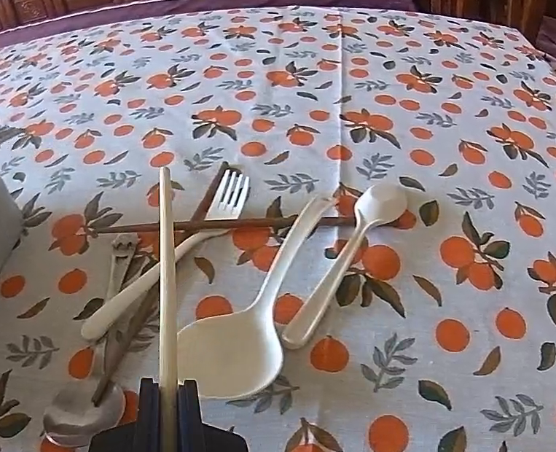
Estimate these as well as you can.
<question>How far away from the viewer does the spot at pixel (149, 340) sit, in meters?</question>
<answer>Roughly 0.237 meters.</answer>
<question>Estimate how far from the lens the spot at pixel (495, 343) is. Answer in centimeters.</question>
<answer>Around 22.8 centimeters.</answer>
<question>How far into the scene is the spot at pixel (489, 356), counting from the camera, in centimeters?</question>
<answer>Somewhere near 22.3 centimeters.</answer>
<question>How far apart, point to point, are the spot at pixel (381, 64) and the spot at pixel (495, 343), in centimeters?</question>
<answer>About 35.2 centimeters.</answer>
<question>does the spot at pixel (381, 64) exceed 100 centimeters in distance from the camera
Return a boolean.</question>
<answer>False</answer>
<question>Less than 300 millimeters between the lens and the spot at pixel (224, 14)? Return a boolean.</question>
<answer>False</answer>
